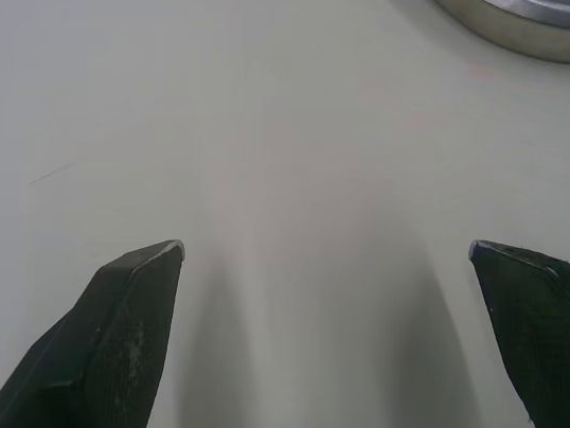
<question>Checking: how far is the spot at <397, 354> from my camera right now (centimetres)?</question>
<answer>11.0</answer>
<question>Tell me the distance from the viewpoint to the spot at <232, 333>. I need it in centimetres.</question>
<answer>11.7</answer>
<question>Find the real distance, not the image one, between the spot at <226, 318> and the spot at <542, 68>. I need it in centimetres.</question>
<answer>13.7</answer>
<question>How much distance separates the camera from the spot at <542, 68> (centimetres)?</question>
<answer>14.3</answer>
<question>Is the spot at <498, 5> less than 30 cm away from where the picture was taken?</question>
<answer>Yes</answer>
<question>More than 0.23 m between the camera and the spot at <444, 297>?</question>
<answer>No</answer>
